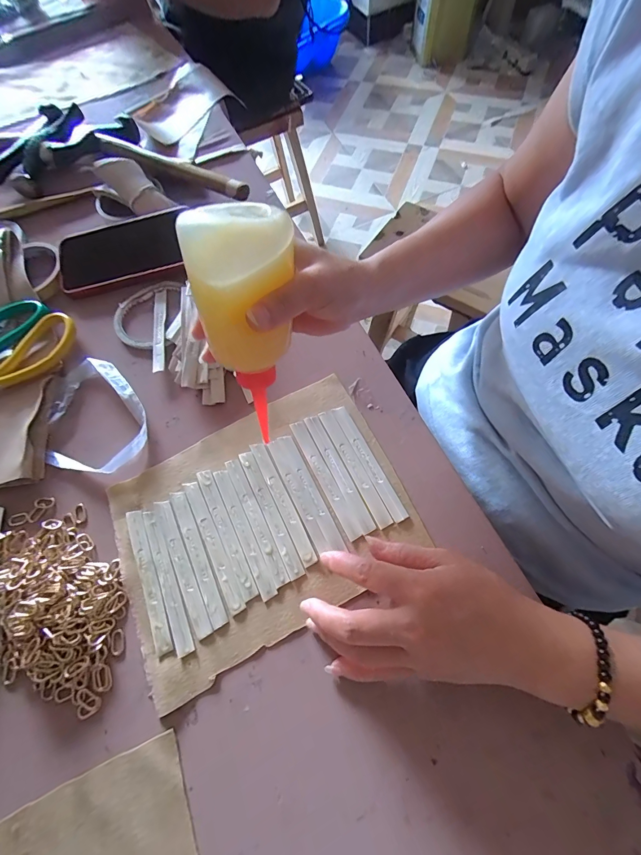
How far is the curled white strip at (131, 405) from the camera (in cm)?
34.7
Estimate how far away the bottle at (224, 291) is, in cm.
24.0
